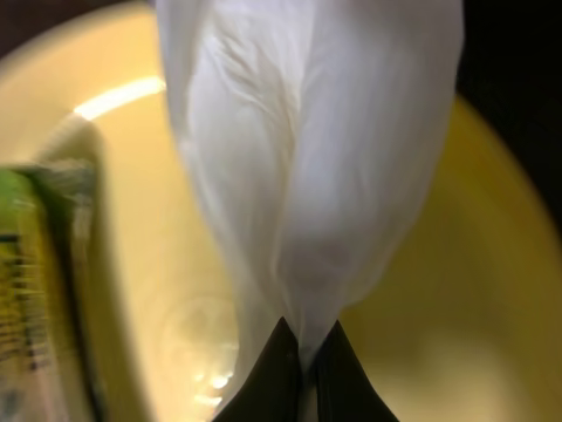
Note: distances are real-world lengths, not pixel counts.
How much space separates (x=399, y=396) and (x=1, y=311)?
0.371 ft

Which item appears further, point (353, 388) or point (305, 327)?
point (305, 327)

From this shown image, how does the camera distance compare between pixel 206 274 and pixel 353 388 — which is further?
pixel 206 274

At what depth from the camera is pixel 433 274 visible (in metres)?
0.104

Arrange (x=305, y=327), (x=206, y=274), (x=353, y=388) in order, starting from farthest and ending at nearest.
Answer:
(x=206, y=274), (x=305, y=327), (x=353, y=388)

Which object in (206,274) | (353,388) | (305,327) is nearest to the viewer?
(353,388)

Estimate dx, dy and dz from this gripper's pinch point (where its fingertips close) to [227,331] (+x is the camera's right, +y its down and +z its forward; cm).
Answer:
(-2.0, -0.1, 1.3)

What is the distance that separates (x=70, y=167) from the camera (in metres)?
0.117

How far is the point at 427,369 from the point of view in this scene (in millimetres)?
103

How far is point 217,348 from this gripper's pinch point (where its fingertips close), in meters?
0.028

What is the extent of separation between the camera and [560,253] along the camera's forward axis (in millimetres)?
101

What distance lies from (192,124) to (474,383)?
10.5 centimetres

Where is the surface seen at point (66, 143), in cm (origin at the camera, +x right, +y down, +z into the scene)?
(-6.4, -2.0, 11.6)

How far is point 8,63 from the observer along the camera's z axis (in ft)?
0.437

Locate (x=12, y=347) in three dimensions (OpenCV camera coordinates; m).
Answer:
(-0.072, 0.037, 0.106)

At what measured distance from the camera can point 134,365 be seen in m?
0.115

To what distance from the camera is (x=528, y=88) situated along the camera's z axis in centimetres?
10.4

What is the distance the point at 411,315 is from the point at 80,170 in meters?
0.106

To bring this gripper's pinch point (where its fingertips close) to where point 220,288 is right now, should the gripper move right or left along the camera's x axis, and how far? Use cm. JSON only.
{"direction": "left", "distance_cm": 2.2}

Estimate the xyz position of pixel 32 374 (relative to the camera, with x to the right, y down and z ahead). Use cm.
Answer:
(-6.6, 4.4, 10.5)

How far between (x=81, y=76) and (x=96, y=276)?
0.058 metres

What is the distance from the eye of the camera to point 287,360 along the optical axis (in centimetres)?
7.7

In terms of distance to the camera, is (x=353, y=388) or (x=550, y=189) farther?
(x=550, y=189)

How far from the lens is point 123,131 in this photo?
115mm

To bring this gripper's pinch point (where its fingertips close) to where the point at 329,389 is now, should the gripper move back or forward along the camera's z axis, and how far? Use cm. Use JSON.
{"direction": "back", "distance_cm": 2.9}

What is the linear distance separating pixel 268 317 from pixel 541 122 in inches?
3.68

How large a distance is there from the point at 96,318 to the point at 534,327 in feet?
0.412
